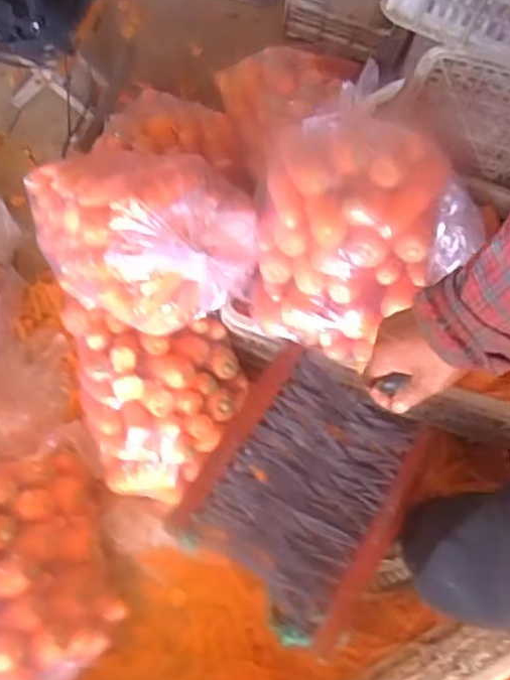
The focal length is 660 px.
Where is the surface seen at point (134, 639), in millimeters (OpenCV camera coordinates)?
(-192, 455, 1076)

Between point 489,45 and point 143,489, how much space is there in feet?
2.661

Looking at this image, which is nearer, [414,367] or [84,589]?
[414,367]

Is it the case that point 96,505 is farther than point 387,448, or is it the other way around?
point 96,505

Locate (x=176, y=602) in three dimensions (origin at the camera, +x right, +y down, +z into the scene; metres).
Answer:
(-0.134, 0.421, 1.135)

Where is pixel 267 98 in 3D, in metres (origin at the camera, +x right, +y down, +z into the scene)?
(0.024, -0.466, 1.227)

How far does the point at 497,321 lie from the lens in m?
0.523

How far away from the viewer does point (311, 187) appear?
0.858m

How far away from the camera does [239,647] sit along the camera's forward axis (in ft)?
3.600

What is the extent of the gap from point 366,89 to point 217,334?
451 millimetres

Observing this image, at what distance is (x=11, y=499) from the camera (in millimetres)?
1019

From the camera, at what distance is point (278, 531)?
2.936ft

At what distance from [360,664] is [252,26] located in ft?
4.509

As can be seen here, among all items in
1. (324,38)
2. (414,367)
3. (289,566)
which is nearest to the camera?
(414,367)

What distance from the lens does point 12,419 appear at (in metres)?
1.109

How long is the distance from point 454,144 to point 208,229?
1.475 ft

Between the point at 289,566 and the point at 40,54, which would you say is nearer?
the point at 289,566

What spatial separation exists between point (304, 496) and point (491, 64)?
2.086ft

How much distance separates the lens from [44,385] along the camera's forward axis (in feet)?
3.851

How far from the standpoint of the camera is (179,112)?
4.152 ft

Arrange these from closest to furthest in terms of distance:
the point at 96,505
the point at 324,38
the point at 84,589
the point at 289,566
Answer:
the point at 289,566, the point at 84,589, the point at 96,505, the point at 324,38

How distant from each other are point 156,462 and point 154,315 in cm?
25.5

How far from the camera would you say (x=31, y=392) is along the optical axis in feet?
3.774
